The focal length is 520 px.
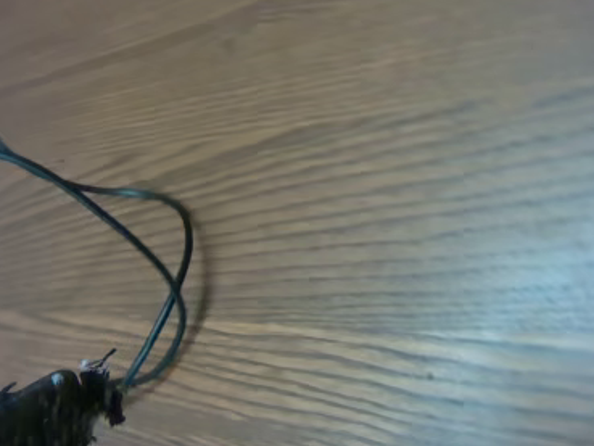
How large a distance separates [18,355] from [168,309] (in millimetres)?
167

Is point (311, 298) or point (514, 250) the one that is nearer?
point (514, 250)

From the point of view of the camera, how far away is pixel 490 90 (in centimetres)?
25.9

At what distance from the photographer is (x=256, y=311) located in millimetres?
315

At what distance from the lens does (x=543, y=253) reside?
0.230 meters

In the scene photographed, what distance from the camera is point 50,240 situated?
1.451 feet

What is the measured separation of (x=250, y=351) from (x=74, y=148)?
248mm

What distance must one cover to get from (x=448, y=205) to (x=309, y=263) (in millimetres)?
86

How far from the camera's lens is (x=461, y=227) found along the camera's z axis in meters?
0.255

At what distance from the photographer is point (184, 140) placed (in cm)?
37.9

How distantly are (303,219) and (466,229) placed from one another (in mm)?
98

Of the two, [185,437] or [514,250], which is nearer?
[514,250]

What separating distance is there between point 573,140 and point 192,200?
0.240 metres

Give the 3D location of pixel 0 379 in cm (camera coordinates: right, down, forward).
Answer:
(-23.0, 12.2, 44.0)

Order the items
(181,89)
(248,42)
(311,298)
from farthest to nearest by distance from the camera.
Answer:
(181,89), (248,42), (311,298)

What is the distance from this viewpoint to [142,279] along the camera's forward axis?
374mm

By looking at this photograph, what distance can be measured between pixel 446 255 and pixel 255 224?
12.4 cm

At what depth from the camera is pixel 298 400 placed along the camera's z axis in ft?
0.945

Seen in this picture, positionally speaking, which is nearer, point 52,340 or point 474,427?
point 474,427

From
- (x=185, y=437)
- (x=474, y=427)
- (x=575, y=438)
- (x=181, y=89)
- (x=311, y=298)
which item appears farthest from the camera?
(x=181, y=89)

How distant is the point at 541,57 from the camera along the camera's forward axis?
0.247m

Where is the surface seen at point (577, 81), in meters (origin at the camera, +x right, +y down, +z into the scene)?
(0.135, -0.068, 0.236)

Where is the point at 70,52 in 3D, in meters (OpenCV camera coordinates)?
(-0.200, -0.153, 0.485)
